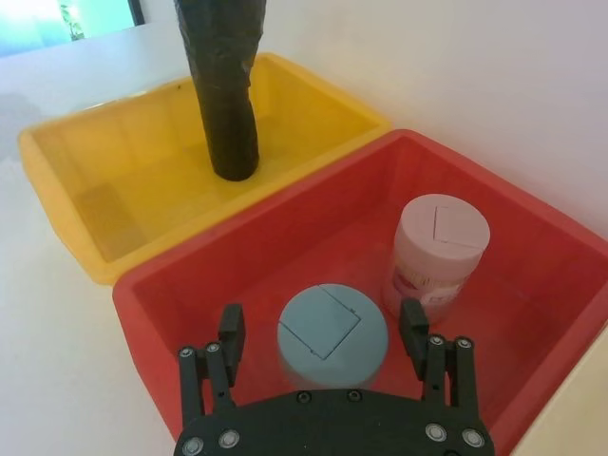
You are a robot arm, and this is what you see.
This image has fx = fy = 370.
What distance is the point at (395, 20) from the camera at? 333 millimeters
Tell me if the point at (436, 172) is beyond 200 millimeters from the camera. (Y/N) Y
Taking depth into account, what's the distance between the point at (94, 48) and the point at (579, 308)? 669 millimeters
From the camera's point of view, is the point at (288, 63) more than 300 millimeters away? (Y/N) Y
What is the depth separation between the point at (515, 212) and the point at (94, 48), the farther of the two? 287 millimeters
